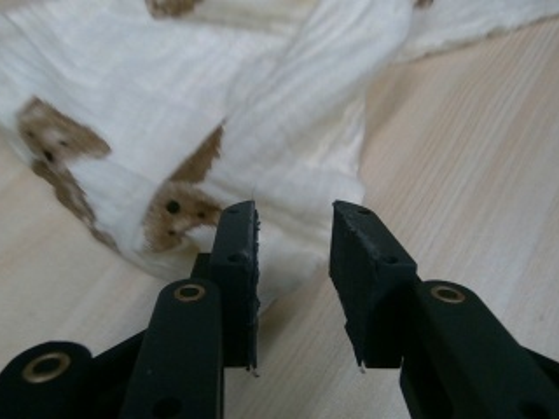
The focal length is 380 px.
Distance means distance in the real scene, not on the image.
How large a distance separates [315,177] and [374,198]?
0.113 feet

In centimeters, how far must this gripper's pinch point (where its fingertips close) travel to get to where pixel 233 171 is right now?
3.9

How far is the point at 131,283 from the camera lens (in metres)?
0.137

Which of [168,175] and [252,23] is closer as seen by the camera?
[168,175]

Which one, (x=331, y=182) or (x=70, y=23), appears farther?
(x=70, y=23)

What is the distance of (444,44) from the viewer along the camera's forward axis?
0.633 feet

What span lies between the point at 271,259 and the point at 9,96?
5.71 inches

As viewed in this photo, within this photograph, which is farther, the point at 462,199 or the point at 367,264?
the point at 462,199

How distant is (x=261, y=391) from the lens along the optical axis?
0.409 feet

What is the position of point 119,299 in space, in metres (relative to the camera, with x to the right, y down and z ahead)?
(-0.058, 0.033, 0.134)

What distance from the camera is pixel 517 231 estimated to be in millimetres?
152

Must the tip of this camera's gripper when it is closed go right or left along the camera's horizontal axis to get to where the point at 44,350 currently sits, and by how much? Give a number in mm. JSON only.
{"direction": "left", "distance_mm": 42}

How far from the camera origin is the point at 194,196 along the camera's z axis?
13.5 cm

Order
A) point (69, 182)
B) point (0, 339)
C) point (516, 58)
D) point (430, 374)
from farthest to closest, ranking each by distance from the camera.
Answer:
point (516, 58) > point (69, 182) > point (0, 339) > point (430, 374)

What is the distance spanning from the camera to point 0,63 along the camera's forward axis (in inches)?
6.87

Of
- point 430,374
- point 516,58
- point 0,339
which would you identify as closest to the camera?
point 430,374

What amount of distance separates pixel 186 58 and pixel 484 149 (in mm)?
143

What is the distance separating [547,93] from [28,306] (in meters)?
0.238

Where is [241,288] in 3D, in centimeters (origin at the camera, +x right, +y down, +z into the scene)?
(-0.8, 1.6, 7.7)

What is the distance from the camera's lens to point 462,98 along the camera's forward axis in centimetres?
17.9

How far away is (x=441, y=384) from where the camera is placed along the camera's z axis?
6.2cm

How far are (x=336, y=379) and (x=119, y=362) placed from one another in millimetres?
84

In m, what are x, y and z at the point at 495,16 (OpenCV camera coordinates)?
(0.113, -0.101, 0.202)

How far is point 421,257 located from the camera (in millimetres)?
146

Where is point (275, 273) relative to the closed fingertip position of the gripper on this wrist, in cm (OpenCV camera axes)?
(-0.6, 1.4, 1.2)

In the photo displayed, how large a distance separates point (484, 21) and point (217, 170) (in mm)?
166

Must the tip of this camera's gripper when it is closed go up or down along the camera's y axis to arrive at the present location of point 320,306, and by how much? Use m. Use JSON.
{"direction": "down", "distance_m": 0.027}
